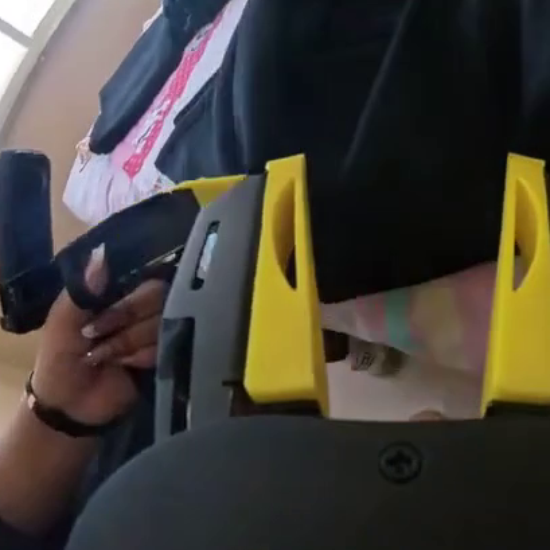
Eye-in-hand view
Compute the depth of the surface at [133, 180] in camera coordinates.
57.4 cm
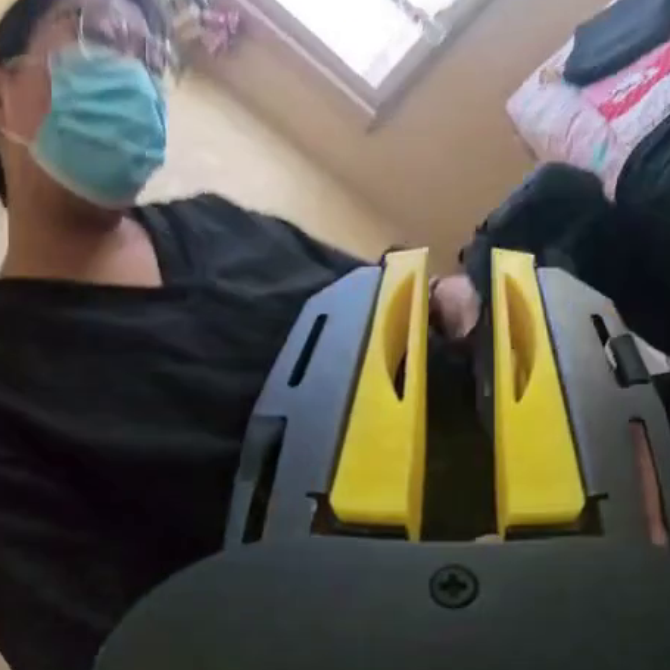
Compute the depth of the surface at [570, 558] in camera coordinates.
4.6 cm
